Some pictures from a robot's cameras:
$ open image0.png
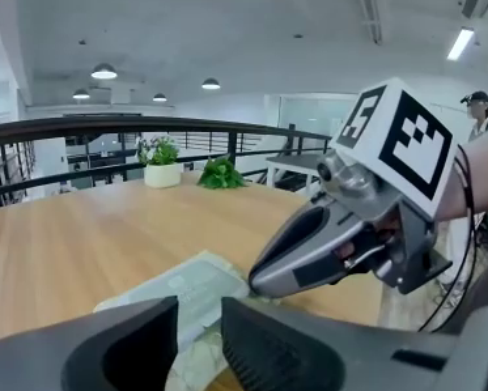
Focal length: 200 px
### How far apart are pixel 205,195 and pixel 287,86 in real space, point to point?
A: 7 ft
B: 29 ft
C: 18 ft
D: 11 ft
C: 18 ft

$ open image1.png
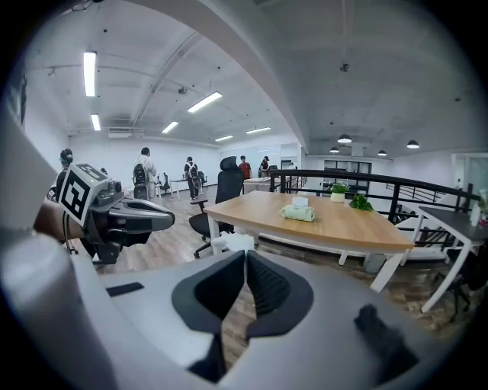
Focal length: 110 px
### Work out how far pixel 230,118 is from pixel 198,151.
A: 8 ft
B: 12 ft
A: 8 ft

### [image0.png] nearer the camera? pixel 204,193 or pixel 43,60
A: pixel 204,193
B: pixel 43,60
A: pixel 204,193

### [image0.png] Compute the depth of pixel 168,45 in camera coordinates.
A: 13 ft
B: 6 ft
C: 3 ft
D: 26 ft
A: 13 ft

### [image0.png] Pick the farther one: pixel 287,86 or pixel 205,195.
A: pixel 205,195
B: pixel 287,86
B: pixel 287,86

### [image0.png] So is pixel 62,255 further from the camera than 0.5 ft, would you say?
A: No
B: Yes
B: Yes

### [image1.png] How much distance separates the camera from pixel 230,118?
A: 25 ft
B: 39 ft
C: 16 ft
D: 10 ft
C: 16 ft

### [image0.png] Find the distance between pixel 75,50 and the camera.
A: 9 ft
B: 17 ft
A: 9 ft

